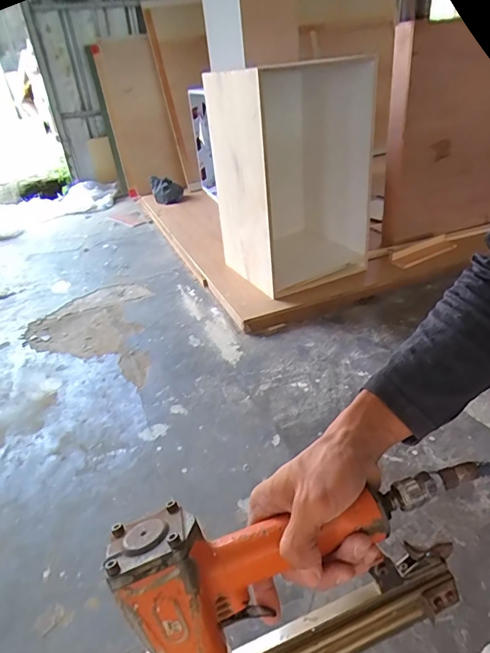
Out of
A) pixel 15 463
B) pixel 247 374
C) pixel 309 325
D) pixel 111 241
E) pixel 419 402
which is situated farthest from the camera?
pixel 111 241

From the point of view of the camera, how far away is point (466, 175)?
2.017m

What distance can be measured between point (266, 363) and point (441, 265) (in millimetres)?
992

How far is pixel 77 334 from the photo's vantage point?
1897 mm

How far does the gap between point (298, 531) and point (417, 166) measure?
1.966m

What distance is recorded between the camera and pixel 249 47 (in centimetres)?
200.5

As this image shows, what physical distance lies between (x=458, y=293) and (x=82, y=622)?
97.1 cm

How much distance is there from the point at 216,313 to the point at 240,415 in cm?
64.0

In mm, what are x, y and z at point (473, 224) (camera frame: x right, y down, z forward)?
(1129, -504, 2164)

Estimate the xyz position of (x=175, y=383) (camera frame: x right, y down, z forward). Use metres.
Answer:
(-0.244, 0.200, 1.539)

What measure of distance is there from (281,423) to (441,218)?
1392mm

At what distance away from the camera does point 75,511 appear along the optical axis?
111.3cm

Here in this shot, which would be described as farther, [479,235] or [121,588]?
[479,235]

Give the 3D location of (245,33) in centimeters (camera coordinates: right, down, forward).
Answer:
(0.1, -133.2, 199.2)

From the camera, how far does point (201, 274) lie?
2.131 m

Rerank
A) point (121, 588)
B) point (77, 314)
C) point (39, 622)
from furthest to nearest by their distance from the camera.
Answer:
point (77, 314) → point (39, 622) → point (121, 588)

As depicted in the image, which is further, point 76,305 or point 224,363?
point 76,305

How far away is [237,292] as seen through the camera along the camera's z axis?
6.346 ft

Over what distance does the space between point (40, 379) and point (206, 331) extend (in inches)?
25.98

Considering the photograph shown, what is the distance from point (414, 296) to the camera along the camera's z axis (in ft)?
6.134

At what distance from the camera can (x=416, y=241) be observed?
2077 millimetres

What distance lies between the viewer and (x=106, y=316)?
2003mm

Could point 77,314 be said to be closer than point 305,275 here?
No
